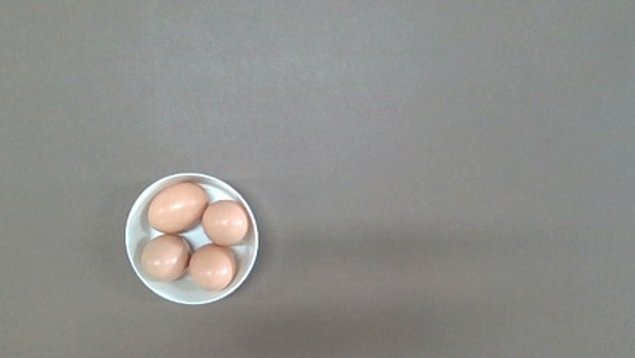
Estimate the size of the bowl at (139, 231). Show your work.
Real span ≈ 12.0 cm
Opposite edges: (191, 173), (191, 304)
Apparent span = 304 - 173 = 131 px
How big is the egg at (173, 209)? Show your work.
Real span ≈ 5.8 cm
Opposite edges: (149, 222), (206, 193)
Apparent span = sqrt((206 - 149)^2 + (222 - 193)^2) = 64 px
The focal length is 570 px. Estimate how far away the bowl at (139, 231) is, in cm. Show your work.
Depth = focal length * real span / apparent span = 570 * 12.0 / 131 = 52.2 cm
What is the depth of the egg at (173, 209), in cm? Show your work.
Depth = focal length * real span / apparent span = 570 * 5.8 / 64 = 51.7 cm
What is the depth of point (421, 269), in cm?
55.3
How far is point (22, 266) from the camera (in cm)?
56.1
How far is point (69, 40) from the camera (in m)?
0.524
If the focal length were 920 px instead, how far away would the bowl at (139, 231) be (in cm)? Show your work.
Depth = focal length * real span / apparent span = 920 * 12.0 / 131 = 84.3 cm
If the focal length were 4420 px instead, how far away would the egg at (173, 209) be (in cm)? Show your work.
Depth = focal length * real span / apparent span = 4420 * 5.8 / 64 = 400.6 cm
